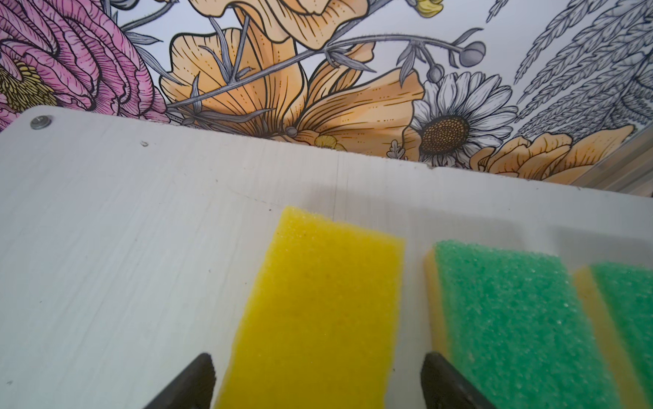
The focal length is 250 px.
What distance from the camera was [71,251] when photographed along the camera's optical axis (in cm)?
12.8

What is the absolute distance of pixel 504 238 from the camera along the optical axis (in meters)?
0.163

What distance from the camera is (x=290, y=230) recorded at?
0.133 m

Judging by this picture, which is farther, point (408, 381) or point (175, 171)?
point (175, 171)

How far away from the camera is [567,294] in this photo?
122 millimetres

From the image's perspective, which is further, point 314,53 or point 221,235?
point 314,53

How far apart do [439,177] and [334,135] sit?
15.1 centimetres

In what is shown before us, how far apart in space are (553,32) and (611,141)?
158mm

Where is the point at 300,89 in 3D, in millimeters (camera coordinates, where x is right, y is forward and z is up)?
(-27, 265, 110)

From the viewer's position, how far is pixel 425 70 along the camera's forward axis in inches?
9.79

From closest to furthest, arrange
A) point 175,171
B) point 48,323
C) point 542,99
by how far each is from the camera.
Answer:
point 48,323 < point 175,171 < point 542,99

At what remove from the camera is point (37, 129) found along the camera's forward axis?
0.172 m

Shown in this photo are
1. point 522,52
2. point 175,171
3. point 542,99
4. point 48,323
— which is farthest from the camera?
point 542,99

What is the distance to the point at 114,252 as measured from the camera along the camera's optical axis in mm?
130

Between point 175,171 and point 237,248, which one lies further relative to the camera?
point 175,171

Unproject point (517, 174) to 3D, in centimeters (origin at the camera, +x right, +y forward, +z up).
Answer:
(24.6, 33.3, 3.5)

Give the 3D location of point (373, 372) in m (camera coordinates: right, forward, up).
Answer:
(0.020, 0.103, -0.067)

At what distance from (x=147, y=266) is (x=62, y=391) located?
55mm

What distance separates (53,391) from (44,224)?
8.6cm

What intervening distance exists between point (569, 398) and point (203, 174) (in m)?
0.211

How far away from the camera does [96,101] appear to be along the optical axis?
0.290 metres

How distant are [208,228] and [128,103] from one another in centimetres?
24.8

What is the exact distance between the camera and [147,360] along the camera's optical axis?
0.344 feet
